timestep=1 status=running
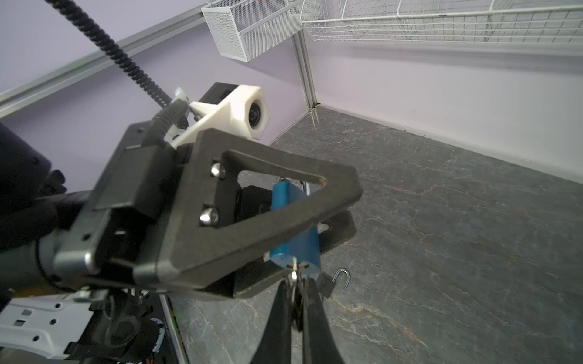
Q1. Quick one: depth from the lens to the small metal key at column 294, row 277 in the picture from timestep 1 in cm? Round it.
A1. approximately 9 centimetres

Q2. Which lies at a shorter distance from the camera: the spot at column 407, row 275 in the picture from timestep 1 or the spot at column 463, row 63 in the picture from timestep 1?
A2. the spot at column 407, row 275 in the picture from timestep 1

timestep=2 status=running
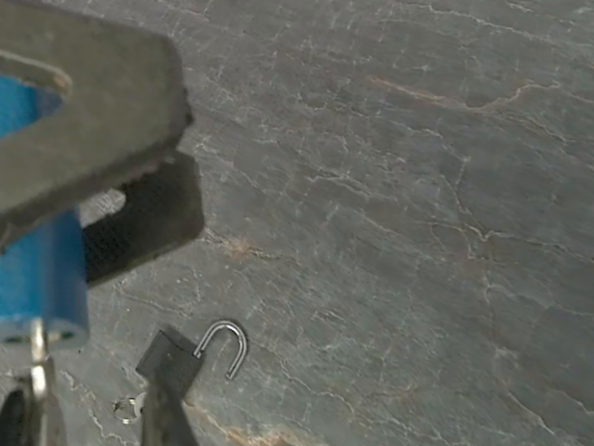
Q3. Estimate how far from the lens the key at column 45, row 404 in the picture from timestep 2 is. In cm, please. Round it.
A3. approximately 9 centimetres

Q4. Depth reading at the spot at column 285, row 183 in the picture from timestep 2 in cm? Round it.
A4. approximately 48 centimetres

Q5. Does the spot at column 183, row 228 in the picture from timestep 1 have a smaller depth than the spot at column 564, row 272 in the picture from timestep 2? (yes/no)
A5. yes

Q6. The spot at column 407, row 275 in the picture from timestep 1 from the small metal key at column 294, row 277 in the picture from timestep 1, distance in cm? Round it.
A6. approximately 36 centimetres

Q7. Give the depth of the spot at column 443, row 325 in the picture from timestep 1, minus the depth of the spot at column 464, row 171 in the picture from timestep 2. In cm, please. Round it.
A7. -17 centimetres

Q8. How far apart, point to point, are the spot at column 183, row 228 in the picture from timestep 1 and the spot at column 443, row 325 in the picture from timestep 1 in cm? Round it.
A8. approximately 40 centimetres

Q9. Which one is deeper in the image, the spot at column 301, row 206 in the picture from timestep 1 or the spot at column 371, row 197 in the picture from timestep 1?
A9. the spot at column 371, row 197 in the picture from timestep 1

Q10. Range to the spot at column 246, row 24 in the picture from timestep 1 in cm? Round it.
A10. approximately 45 centimetres

